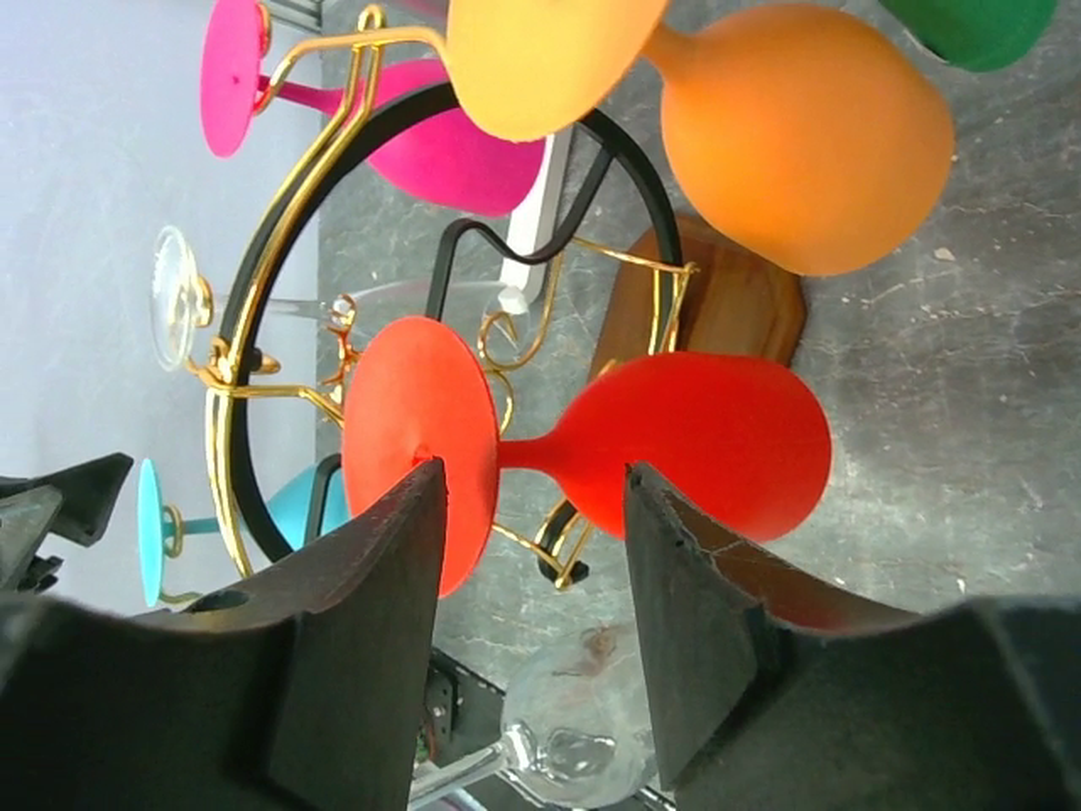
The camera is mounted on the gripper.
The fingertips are 26.2 cm off the work surface.
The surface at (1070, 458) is 0.0 cm above the work surface.
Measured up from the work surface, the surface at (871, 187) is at 14.5 cm.
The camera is 36.1 cm above the work surface.
